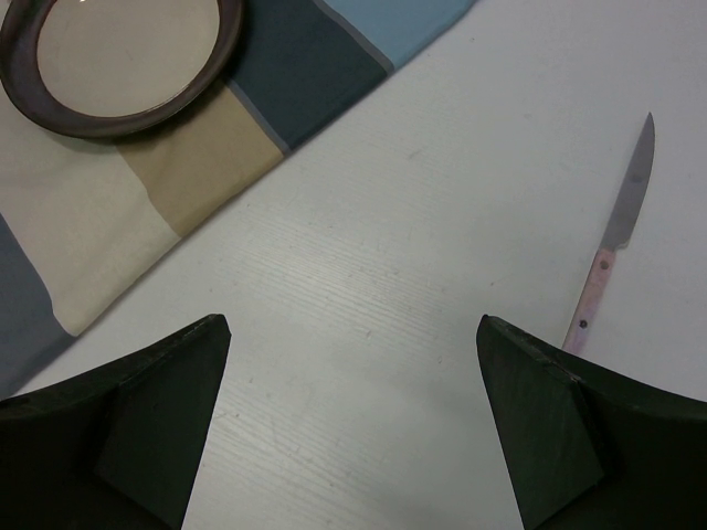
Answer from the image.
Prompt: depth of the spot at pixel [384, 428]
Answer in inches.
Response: 11.9 inches

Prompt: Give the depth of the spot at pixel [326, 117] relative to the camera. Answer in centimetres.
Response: 35.6 centimetres

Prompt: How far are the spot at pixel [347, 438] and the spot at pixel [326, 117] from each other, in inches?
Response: 9.8 inches

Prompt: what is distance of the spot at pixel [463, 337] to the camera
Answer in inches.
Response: 12.2 inches

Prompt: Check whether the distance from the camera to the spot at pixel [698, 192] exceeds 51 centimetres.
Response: Nope

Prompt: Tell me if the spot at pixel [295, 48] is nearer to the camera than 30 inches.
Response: Yep

